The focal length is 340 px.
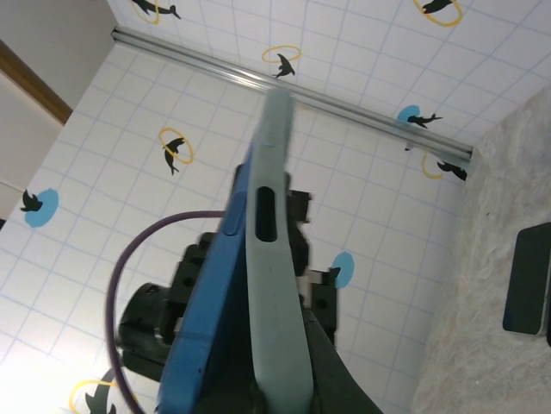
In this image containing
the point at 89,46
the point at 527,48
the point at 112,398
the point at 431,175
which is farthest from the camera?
the point at 89,46

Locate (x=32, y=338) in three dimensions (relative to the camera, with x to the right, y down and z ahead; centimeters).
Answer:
(-51.5, 27.3, 69.5)

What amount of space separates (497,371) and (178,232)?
0.630 m

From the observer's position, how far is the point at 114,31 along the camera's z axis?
2.844 feet

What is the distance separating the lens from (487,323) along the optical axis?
49.8cm

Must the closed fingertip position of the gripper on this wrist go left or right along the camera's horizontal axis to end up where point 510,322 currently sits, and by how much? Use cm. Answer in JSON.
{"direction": "right", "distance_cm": 30.3}

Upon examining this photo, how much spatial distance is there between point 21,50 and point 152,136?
152.5 centimetres

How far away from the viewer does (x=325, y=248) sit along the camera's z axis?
767mm

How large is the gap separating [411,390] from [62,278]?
78.0 cm

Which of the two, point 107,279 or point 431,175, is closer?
point 107,279

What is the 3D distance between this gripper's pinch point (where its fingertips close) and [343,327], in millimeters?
679

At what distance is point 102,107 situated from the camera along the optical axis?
0.839 m

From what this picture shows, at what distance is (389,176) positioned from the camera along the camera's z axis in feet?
2.687

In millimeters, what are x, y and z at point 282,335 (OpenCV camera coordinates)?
(1, 27, 72)

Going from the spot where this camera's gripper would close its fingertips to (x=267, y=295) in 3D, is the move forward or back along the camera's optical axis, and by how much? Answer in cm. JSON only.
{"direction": "back", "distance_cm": 1.7}

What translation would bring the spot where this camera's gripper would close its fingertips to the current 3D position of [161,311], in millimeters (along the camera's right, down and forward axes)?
(-92, 45, 162)

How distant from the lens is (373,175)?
32.21 inches

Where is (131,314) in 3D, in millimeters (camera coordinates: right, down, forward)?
(-113, 82, 256)

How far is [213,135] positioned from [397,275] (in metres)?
0.545

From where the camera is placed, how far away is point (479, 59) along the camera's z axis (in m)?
0.590

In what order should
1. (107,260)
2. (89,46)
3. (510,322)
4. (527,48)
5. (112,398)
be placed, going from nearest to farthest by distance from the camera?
(510,322) → (527,48) → (112,398) → (107,260) → (89,46)

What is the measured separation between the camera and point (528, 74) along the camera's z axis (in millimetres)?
581

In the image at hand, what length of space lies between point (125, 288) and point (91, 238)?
140 mm

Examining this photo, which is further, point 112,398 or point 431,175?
point 431,175

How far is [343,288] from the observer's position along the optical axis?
2.440 ft

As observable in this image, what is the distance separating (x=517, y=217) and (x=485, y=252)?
0.276 feet

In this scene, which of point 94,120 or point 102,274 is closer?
point 102,274
